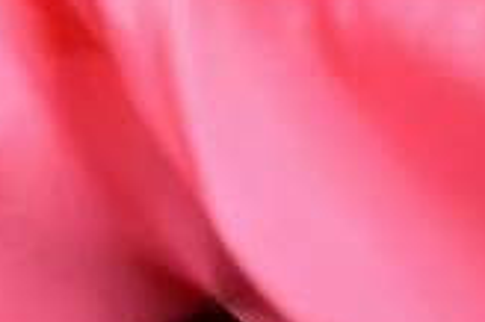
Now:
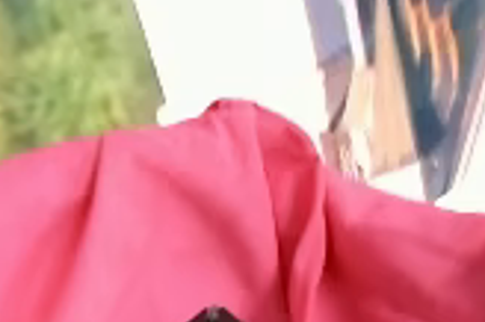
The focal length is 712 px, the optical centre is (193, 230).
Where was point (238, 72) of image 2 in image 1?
out of view
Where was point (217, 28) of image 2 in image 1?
out of view
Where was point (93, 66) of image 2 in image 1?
out of view
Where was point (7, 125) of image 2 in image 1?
out of view
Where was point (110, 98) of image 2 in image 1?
out of view
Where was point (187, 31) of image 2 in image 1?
out of view
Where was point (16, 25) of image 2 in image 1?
out of view
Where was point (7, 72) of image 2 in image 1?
out of view
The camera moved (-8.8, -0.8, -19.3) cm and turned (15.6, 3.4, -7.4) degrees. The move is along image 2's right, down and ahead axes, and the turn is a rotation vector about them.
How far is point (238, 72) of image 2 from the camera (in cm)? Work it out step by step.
Match in image 1: out of view, so can't triangulate
Estimated depth ≈ 27.2 cm
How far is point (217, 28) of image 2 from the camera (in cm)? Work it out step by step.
Match in image 1: out of view, so can't triangulate
Estimated depth ≈ 26.3 cm
